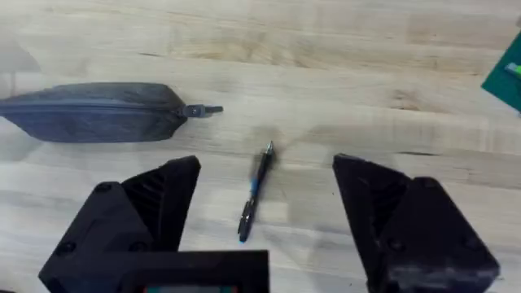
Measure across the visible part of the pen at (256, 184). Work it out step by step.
Physical span ≈ 14.5 cm
Edge pixels: (239, 240), (271, 141)
Span in the image = √((271 - 239)² + (240 - 141)²) = 104 px
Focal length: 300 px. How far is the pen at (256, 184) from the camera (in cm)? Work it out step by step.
Distance from the camera = focal length · physical span / span in the image = 300 · 14.5 / 104 = 41.8 cm
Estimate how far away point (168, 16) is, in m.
0.437
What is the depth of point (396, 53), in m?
0.407
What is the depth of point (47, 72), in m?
0.452
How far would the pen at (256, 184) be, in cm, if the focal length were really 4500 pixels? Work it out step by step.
Distance from the camera = focal length · physical span / span in the image = 4500 · 14.5 / 104 = 627.4 cm
